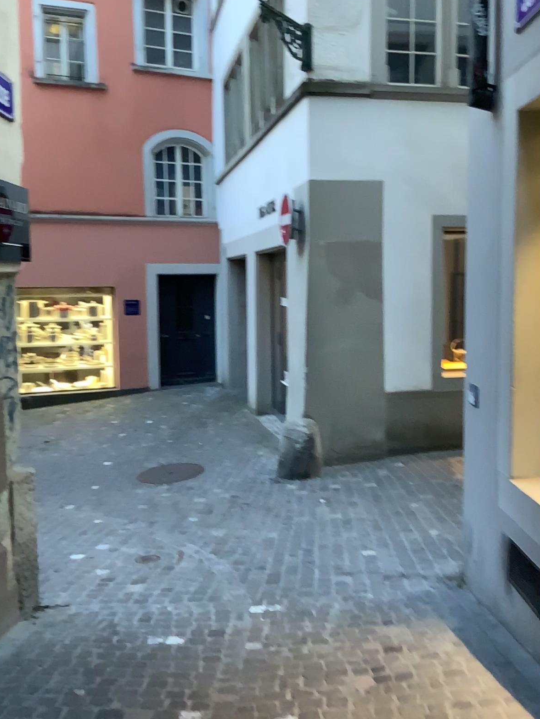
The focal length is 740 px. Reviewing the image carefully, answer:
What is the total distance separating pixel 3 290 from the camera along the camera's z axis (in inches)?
152

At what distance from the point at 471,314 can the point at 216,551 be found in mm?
2378

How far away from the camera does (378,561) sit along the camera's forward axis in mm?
4662

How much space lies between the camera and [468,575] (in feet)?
13.5

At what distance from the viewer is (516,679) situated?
116 inches

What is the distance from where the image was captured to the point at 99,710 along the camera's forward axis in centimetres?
285

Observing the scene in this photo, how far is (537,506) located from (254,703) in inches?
55.1

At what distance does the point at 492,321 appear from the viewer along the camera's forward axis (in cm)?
361

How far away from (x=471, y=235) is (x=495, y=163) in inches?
18.8

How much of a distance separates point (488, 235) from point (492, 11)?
1085 millimetres

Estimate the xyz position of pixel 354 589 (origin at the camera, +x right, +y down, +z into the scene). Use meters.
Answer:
(0.48, 1.31, 4.24)

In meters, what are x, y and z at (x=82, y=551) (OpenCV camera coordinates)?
(-1.26, 1.29, 5.03)

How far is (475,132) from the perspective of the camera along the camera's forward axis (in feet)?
12.4

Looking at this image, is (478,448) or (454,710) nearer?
(454,710)

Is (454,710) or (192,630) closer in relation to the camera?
(454,710)

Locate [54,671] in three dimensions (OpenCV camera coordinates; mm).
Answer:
(-910, 1324, 3190)

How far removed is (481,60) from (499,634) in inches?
108

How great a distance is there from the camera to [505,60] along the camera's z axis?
3.28 metres

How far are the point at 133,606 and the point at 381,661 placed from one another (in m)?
1.50

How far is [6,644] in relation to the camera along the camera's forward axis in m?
3.51
